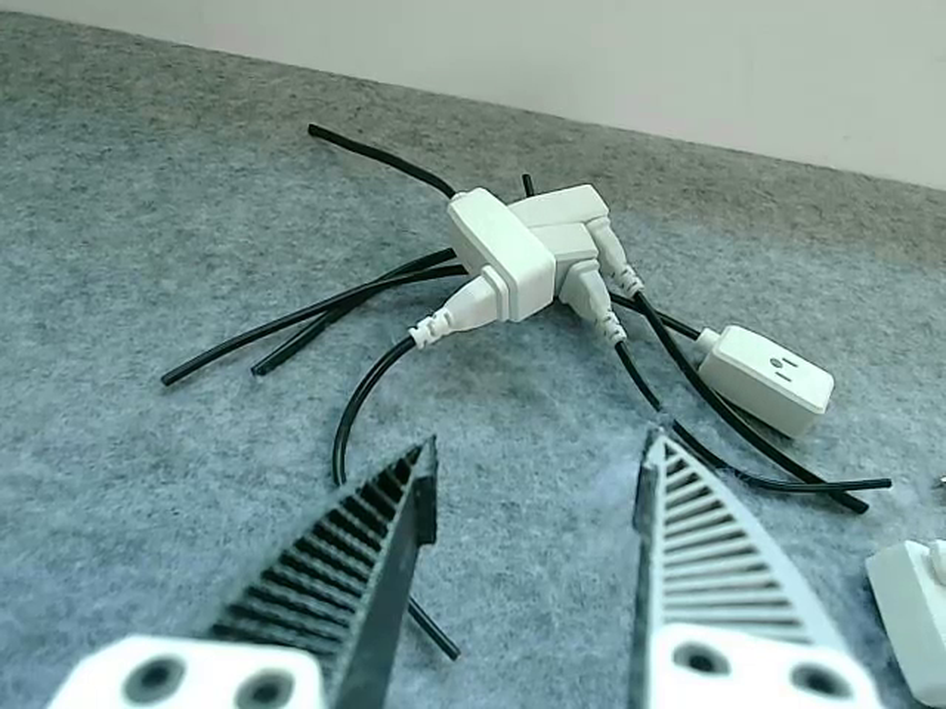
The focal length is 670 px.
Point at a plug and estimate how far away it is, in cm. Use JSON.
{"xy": [750, 370], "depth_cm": 26.5}
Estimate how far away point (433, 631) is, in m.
0.183
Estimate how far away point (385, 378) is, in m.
0.247
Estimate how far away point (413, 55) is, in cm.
39.9
